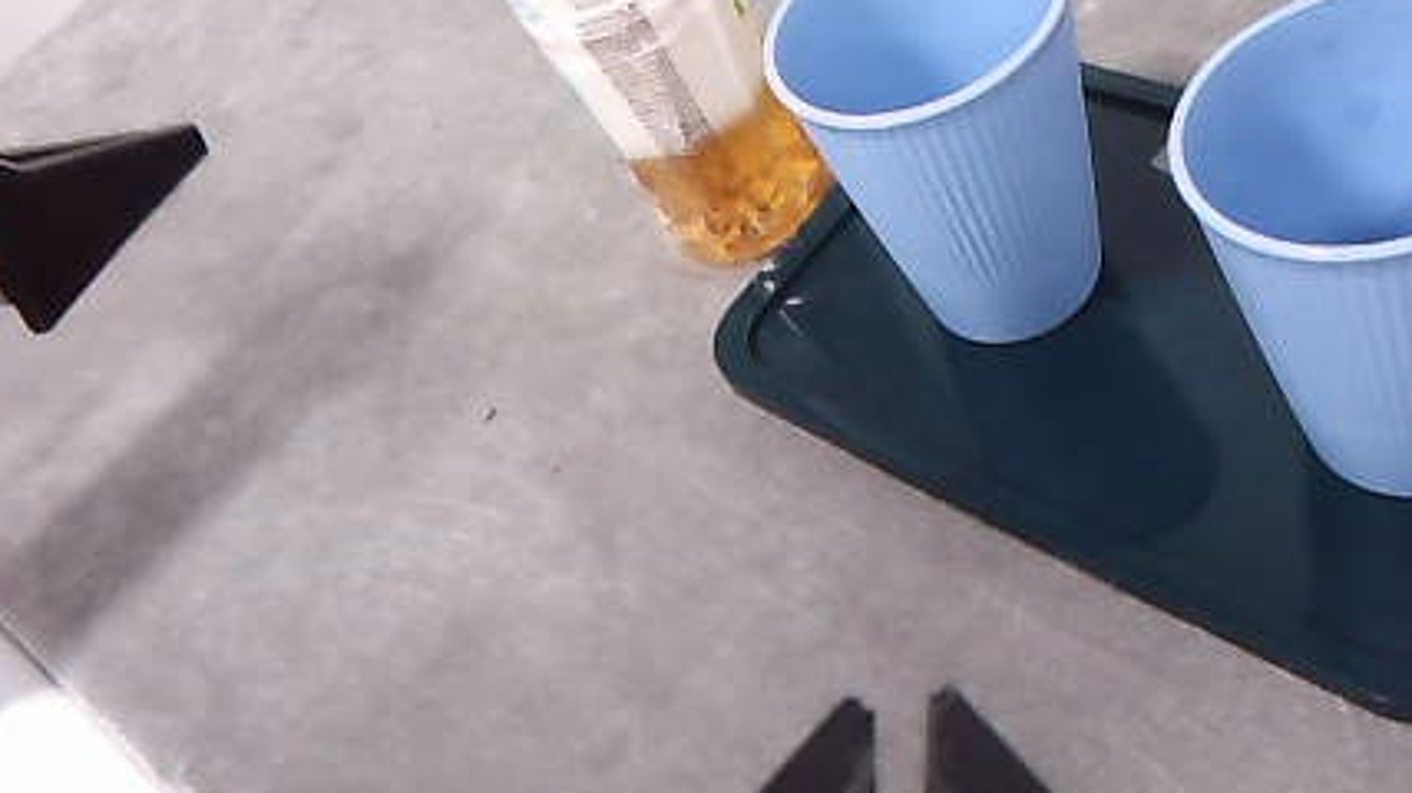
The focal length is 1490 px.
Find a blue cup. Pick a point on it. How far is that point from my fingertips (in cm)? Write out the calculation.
Where the fingertips would meet: at (904, 746), depth ≈ 12.3 cm
Blue cup: at (920, 54), depth ≈ 43.2 cm
Ahead = object depth − fingertip depth = 43.2 − 12.3 = 30.9 cm
Right of the fingertips ≈ 0.7 cm
Down from the fingertips ≈ -12.7 cm
Straight-line distance = √(ahead² + right² + down²) = √(30.9² + 0.7² + (-12.7)²) = 33.4 cm
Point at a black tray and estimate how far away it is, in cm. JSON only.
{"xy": [1125, 441], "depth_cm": 41.6}
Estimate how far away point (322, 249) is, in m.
0.609
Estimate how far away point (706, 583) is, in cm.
44.1
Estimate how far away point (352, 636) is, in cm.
47.6
